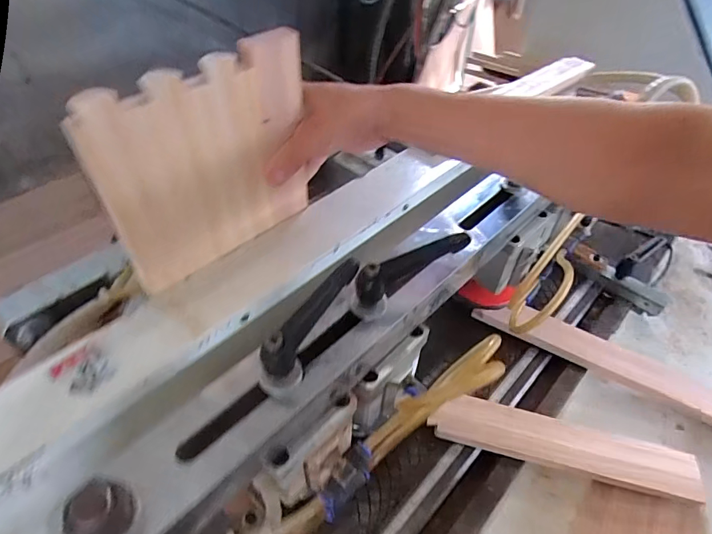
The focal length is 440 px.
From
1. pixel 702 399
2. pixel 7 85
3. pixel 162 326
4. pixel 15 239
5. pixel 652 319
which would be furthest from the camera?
pixel 15 239

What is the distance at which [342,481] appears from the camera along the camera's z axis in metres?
0.315

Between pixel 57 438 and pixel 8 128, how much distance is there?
1237 mm

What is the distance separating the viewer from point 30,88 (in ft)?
3.728

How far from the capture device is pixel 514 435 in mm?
451

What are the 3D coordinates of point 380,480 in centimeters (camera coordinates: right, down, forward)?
(2.4, 20.9, 43.3)

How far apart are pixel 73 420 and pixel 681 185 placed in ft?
1.337

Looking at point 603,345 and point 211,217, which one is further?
point 603,345

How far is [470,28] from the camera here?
5.347 feet

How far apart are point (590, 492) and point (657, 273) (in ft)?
1.263

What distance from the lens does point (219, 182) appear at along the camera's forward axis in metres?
0.331

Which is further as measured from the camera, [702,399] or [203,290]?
[702,399]

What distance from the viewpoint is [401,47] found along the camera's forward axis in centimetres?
160.7

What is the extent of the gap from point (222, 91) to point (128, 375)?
19.9cm

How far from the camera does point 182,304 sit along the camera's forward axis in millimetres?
333

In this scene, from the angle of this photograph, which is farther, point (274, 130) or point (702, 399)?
point (702, 399)

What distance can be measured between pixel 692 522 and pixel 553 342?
8.13 inches

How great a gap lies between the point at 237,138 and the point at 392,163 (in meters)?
0.203

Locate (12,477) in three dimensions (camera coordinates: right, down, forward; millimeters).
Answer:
(-197, 121, 254)

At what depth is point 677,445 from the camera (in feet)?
1.651

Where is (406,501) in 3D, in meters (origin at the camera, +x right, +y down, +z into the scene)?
(0.048, 0.223, 0.421)

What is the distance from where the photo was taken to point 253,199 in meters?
0.363

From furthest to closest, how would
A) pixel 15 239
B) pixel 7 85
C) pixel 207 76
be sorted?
1. pixel 15 239
2. pixel 7 85
3. pixel 207 76
